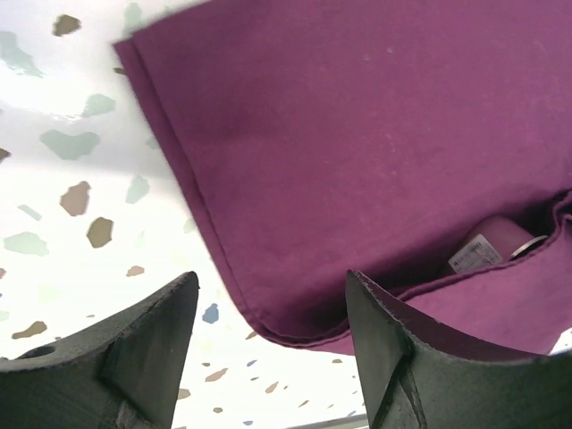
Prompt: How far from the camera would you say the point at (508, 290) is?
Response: 29.5 centimetres.

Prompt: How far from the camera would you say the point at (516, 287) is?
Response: 29.5 centimetres.

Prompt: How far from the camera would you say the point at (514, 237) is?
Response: 28.5 centimetres.

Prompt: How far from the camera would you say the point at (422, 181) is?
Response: 25.3 centimetres.

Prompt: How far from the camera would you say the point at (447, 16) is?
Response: 18.6 centimetres.

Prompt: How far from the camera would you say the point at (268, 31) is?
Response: 15.8 centimetres.

